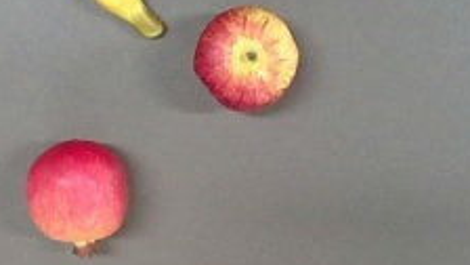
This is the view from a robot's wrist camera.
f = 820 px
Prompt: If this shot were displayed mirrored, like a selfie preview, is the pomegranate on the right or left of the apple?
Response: right

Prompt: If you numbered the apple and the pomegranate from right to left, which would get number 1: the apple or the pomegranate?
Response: the apple

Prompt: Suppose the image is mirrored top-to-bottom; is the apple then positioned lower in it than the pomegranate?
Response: yes

